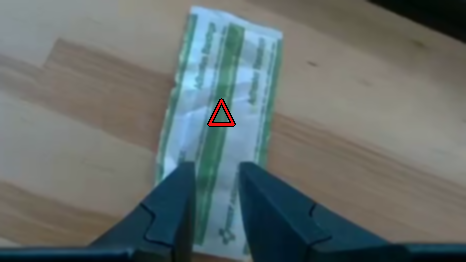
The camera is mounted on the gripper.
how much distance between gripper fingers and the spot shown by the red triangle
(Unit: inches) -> Estimated at 1.1 inches.
